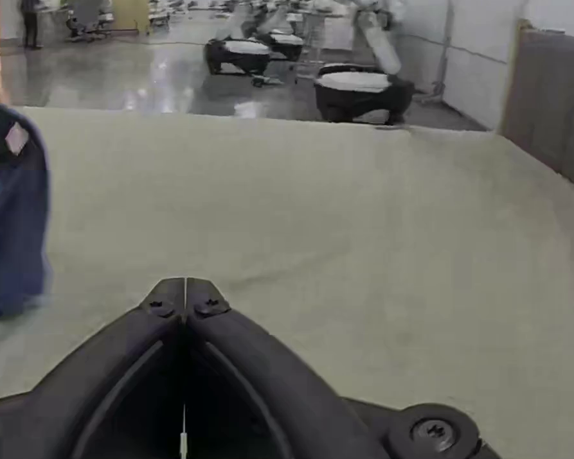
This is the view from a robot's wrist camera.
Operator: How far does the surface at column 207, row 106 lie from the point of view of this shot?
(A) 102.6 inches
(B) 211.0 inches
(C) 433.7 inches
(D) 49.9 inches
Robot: A
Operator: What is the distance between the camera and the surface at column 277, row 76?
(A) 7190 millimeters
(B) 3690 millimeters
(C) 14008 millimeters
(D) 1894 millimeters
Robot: B
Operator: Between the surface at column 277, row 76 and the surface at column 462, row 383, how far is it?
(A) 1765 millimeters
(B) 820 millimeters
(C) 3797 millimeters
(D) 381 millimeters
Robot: C
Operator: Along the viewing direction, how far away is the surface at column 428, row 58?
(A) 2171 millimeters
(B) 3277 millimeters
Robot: B
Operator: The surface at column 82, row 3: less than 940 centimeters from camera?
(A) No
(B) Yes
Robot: B
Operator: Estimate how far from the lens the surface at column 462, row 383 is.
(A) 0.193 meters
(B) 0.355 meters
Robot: B
